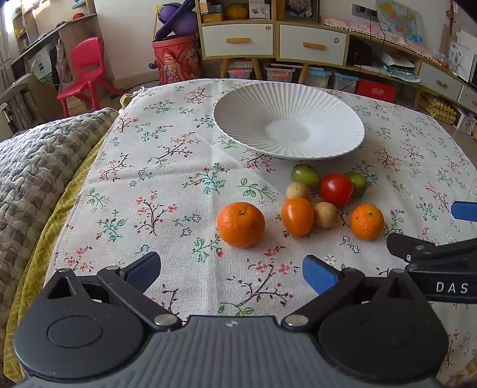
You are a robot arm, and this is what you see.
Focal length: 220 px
**Question:** Packing a shelf left to right in the order shown in the photo, does the red tomato at (x=336, y=189) go in before or after the big orange at (x=241, y=224)?
**Answer:** After.

**Question:** To drag the red tomato at (x=336, y=189) away from the big orange at (x=241, y=224), should I pull it leftward in the picture?
**Answer:** No.

